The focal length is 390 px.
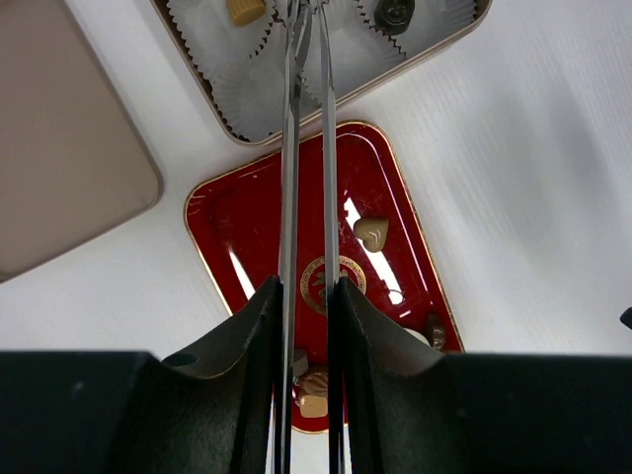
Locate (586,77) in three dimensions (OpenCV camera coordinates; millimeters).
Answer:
(199, -120, 284)

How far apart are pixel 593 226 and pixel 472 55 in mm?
169

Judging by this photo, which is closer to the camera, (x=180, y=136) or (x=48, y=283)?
(x=180, y=136)

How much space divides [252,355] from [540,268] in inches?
12.47

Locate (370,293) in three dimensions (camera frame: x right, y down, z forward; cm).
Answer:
(4.6, 4.6, 32.8)

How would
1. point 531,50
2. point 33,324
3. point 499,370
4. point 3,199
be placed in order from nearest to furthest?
point 499,370 < point 531,50 < point 3,199 < point 33,324

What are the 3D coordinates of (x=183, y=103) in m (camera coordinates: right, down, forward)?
(-0.102, -0.104, 0.295)

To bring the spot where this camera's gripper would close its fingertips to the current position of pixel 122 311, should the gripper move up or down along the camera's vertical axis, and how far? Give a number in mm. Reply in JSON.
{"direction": "down", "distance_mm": 46}

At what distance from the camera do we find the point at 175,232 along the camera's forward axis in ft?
1.051

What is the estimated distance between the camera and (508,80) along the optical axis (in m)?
0.285

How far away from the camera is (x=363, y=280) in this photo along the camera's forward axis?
0.325 m

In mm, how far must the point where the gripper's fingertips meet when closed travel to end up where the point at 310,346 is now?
207

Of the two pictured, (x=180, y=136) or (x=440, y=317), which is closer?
(x=180, y=136)

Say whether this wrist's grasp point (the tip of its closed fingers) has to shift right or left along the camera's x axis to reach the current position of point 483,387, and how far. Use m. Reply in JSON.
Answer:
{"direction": "right", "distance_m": 0.017}

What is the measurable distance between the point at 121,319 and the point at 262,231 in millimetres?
151

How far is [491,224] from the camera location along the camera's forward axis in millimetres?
313

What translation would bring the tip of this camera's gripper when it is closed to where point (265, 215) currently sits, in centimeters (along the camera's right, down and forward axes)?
(-3.9, -3.7, 16.5)

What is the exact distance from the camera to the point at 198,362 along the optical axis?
6.9cm

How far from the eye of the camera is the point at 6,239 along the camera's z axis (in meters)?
0.325

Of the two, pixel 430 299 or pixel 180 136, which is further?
pixel 430 299

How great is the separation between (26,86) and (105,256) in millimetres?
142

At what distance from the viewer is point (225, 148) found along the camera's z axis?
30.3 cm

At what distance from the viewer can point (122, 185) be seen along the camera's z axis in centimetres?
31.0

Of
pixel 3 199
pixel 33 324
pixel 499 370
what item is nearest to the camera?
pixel 499 370

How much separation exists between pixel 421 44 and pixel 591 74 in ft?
0.423

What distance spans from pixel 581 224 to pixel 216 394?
0.350 metres

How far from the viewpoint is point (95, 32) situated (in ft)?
0.931
